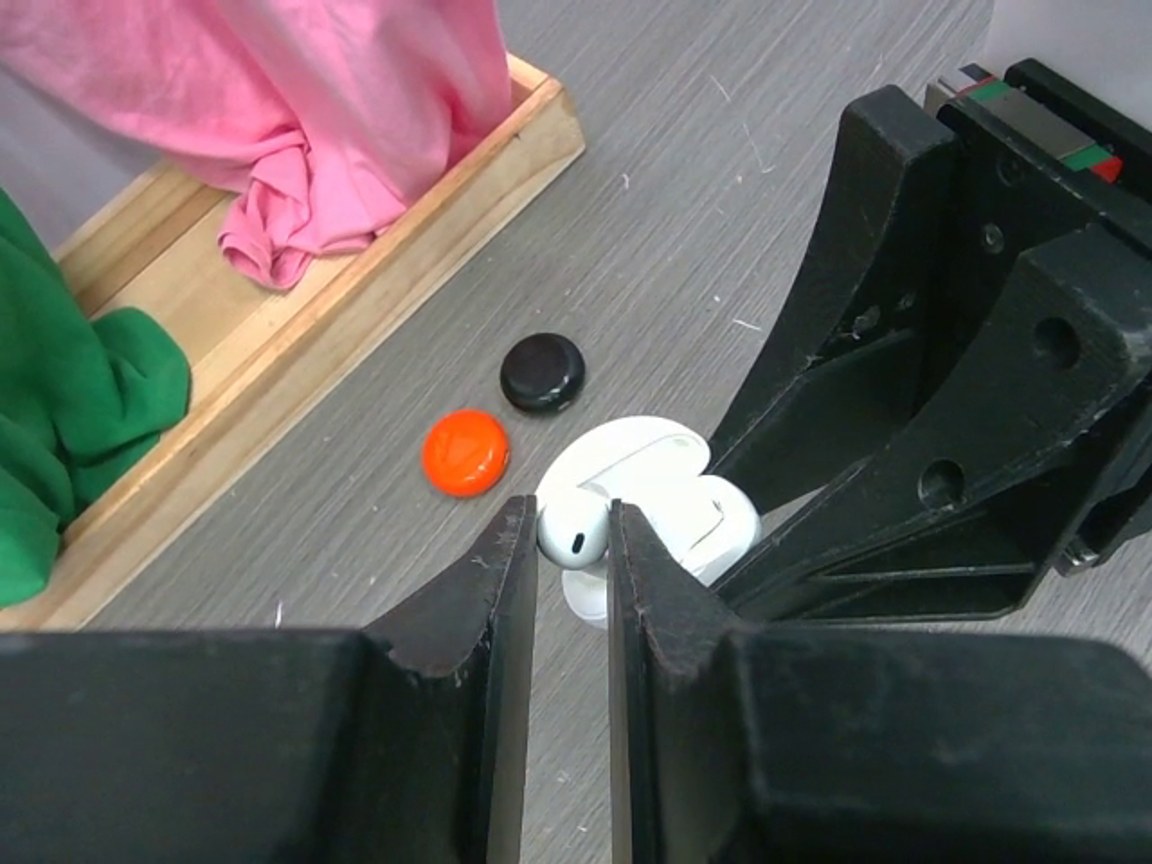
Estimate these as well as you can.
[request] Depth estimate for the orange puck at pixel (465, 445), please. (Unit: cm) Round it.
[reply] The orange puck at pixel (465, 445) sits about 38 cm away.
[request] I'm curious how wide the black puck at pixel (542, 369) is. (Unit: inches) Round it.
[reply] Something like 2 in.
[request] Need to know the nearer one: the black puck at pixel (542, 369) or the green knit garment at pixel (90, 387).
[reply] Pretty sure it's the black puck.
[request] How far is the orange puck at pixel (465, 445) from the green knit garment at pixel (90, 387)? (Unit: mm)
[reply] I get 274 mm.
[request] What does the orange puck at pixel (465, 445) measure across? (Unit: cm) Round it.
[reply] It measures about 5 cm.
